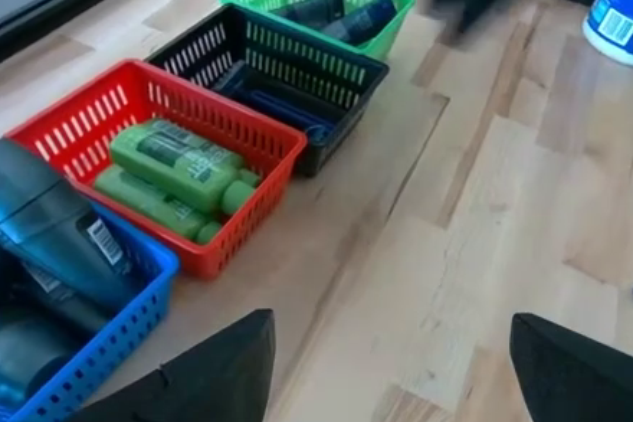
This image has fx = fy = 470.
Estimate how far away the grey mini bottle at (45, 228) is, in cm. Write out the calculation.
Real span: about 4.1 cm
Edges: (23, 258), (74, 190)
Span in pixels = sqrt((74 - 23)^2 + (258 - 190)^2) = 85 px
Depth = focal length * real span / span in pixels = 470 * 4.1 / 85 = 22.7 cm
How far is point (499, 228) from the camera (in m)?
0.394
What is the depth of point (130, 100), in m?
0.344
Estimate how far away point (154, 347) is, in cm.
27.7
